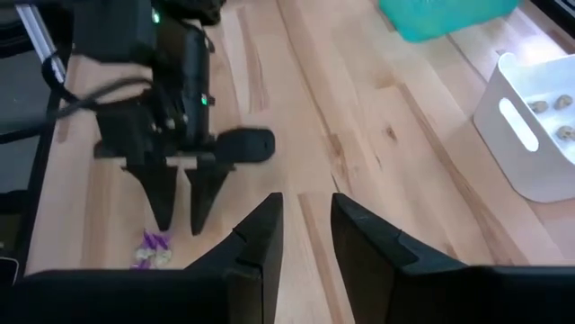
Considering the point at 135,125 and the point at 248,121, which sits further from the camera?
the point at 248,121

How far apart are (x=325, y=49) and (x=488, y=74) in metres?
0.21

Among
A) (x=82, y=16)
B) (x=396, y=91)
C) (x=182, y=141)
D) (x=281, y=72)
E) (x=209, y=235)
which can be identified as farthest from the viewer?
(x=281, y=72)

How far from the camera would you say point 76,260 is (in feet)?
1.06

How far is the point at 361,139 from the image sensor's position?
349 millimetres

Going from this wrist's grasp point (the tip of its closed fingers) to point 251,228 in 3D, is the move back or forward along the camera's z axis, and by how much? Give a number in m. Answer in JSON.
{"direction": "back", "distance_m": 0.033}

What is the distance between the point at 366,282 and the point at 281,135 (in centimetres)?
29.9

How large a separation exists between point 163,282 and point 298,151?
321mm

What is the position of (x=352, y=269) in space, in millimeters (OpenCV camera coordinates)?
(19, 31, 84)

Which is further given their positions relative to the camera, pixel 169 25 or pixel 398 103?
pixel 398 103

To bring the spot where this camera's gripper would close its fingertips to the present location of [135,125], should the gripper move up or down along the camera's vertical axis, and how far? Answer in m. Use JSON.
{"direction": "up", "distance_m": 0.047}

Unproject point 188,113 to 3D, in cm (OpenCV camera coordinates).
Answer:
(-8.9, -4.3, 26.8)

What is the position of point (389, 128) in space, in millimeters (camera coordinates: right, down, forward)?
(125, -39, 351)

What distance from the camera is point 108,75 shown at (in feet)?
1.53

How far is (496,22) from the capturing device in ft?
1.34

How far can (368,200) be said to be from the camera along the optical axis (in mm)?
312

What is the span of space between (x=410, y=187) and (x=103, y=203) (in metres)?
0.36

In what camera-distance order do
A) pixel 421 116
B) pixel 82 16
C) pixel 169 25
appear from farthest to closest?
pixel 421 116, pixel 169 25, pixel 82 16

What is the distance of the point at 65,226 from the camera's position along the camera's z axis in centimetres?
34.4

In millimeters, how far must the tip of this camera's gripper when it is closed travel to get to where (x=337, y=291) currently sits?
198

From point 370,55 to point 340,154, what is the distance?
166mm

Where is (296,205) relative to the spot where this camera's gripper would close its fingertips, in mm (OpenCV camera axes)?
(2, 30, 211)

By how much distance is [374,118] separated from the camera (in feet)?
1.18

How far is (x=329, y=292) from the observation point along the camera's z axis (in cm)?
27.5

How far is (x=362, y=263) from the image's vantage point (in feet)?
0.25

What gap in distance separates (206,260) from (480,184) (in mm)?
327

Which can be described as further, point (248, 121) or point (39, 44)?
point (39, 44)
